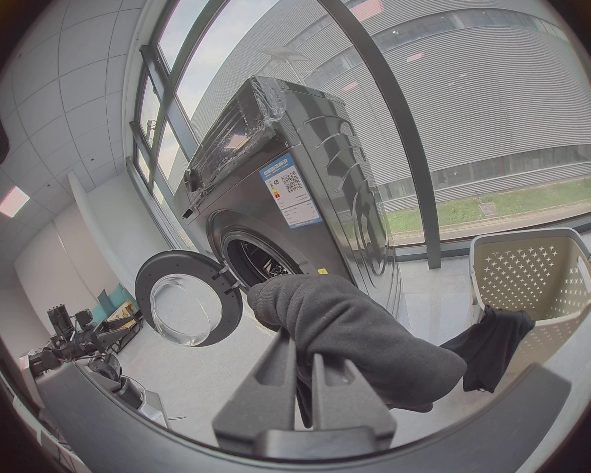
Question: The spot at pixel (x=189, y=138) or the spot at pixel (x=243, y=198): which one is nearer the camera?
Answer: the spot at pixel (x=243, y=198)

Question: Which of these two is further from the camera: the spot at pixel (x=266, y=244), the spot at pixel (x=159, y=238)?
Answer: the spot at pixel (x=159, y=238)

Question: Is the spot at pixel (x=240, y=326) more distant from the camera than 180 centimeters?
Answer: no

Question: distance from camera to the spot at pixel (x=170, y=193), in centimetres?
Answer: 229.4 centimeters

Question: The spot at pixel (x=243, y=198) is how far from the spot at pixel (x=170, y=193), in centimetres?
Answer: 284.4 centimeters

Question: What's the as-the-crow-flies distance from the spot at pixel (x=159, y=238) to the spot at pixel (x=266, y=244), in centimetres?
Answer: 398.9 centimeters

